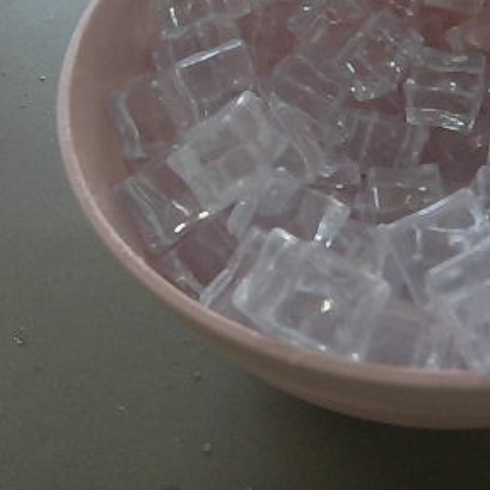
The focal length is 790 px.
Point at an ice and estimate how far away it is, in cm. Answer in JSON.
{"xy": [446, 82], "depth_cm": 26.5}
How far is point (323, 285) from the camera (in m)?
0.19
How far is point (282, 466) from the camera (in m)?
0.23
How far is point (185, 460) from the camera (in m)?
0.24
